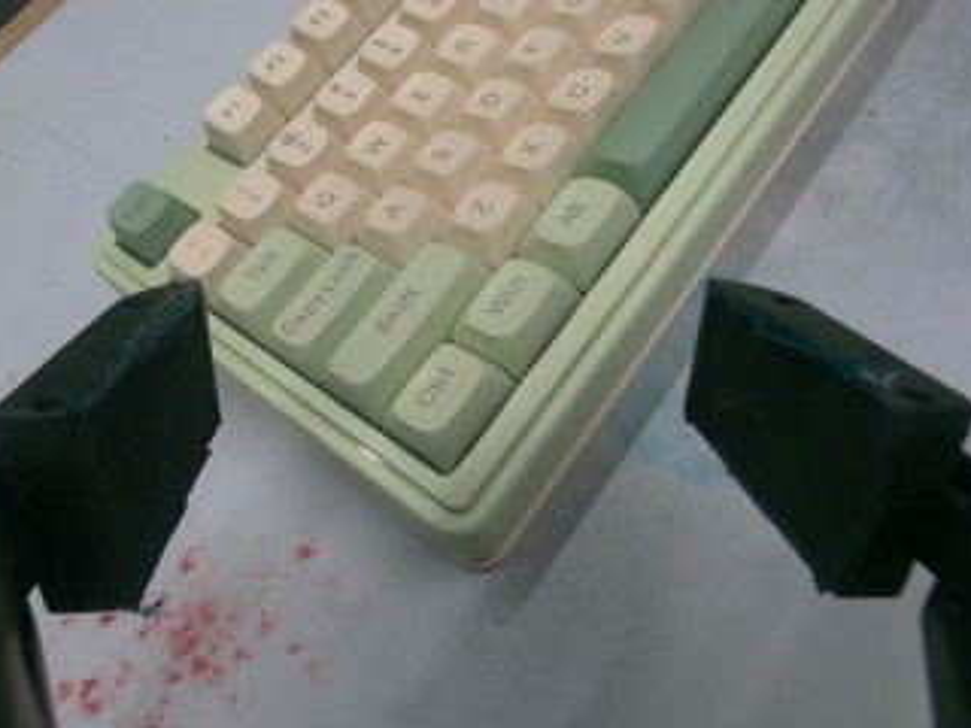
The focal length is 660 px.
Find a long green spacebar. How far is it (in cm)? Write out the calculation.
Pixel: (656, 128)
Endpoints: (660, 64), (720, 109)
Apparent size = √((720 − 660)² + (109 − 64)²) = 75 px
Physical size ≈ 1.7 cm
Distance from the camera = focal length × physical size ÷ apparent size = 660 × 1.7 ÷ 75 = 15.0 cm
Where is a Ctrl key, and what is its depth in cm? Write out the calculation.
Pixel: (453, 398)
Endpoints: (412, 451), (481, 358)
Apparent size = √((481 − 412)² + (451 − 358)²) = 116 px
Physical size ≈ 2.2 cm
Distance from the camera = focal length × physical size ÷ apparent size = 660 × 2.2 ÷ 116 = 12.5 cm
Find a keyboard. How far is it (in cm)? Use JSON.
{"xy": [456, 192], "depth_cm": 15.3}
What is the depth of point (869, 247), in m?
0.14
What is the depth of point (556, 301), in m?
0.13
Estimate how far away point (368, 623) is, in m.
0.14
